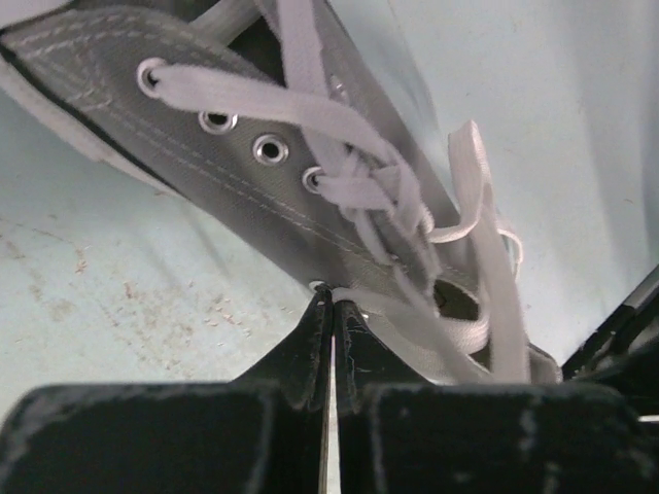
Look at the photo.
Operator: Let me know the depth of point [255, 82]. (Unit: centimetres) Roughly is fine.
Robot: 10 cm
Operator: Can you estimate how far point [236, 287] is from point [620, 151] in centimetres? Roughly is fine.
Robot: 27 cm
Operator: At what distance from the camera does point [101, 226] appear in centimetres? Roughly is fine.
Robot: 15 cm
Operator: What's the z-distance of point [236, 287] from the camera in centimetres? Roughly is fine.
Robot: 18 cm
